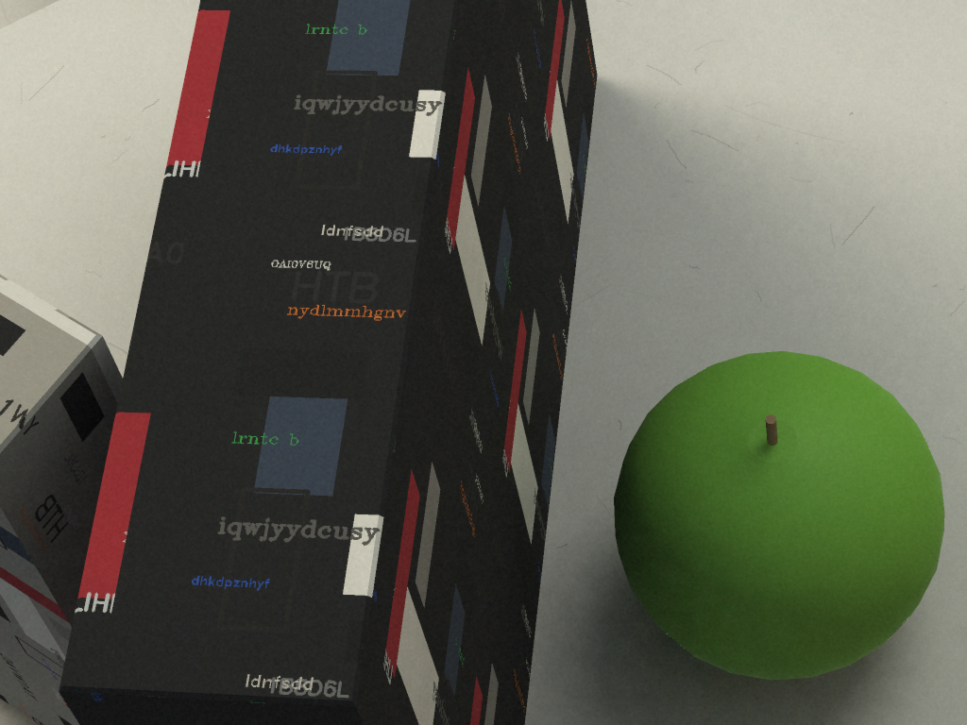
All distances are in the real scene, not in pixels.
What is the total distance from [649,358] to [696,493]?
10.7cm

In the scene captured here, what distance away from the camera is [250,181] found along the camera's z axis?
550 mm

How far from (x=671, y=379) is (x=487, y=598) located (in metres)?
0.130

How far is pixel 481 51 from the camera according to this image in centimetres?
59.7

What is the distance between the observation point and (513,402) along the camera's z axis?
0.656 m

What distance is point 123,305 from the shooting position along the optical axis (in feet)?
2.536

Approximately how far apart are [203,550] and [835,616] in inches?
7.44

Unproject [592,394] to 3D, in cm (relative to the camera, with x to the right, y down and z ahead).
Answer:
(2.9, 0.9, 73.9)

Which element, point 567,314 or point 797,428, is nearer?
point 797,428

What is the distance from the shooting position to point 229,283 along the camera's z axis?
0.538m

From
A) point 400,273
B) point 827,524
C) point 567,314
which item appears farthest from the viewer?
point 567,314

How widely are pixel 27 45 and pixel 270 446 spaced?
13.46 inches

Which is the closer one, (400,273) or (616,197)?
(400,273)

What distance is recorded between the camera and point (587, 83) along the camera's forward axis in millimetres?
772

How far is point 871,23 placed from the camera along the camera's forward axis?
0.790 m

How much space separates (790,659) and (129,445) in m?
0.197

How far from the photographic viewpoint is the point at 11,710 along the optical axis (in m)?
0.712

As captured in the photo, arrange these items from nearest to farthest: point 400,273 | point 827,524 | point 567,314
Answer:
point 400,273 < point 827,524 < point 567,314

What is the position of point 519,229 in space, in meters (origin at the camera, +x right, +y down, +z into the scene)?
(0.009, -0.032, 0.658)

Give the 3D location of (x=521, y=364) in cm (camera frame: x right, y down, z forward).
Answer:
(0.9, 0.1, 66.8)

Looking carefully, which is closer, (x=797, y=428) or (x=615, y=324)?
(x=797, y=428)

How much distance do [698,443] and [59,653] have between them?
156mm

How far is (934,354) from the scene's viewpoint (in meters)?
0.731
